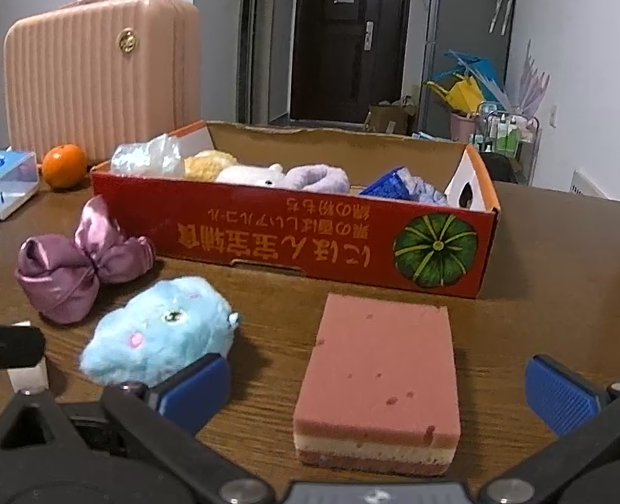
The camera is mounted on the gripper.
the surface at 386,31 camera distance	4253 millimeters
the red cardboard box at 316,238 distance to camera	325 millimeters
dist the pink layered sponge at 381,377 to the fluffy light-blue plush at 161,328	110 millimeters
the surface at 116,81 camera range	520 millimeters
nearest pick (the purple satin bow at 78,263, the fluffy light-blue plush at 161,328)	The fluffy light-blue plush
